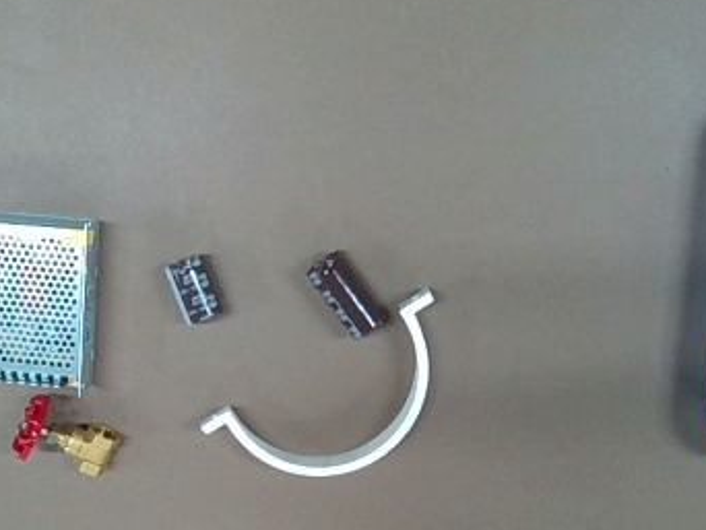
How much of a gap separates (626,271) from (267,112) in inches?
11.36

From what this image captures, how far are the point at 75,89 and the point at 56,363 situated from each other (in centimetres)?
20.2

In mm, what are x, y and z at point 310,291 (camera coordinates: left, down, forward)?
(33, 21, 606)

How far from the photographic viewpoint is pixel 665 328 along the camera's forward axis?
0.623 meters

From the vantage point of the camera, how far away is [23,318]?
562 millimetres

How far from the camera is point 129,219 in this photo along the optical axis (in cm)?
59.3

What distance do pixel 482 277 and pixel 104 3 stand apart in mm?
340

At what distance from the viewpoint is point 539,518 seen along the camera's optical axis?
2.076 ft

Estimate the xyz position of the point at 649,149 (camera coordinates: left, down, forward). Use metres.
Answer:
(-0.209, -0.081, 0.608)

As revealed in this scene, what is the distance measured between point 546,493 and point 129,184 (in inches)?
15.74

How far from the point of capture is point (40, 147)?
0.585 meters

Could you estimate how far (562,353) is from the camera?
2.035ft

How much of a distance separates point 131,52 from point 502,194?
289 mm

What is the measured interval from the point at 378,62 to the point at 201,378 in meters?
0.268

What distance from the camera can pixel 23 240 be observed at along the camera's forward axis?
1.820 ft

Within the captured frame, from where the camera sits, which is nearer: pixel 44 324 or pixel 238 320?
pixel 44 324

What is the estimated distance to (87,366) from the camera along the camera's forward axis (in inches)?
23.04

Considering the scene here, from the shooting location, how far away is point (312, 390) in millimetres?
613

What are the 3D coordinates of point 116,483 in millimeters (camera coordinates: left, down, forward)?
(189, 175, 612)

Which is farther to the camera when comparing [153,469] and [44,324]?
[153,469]
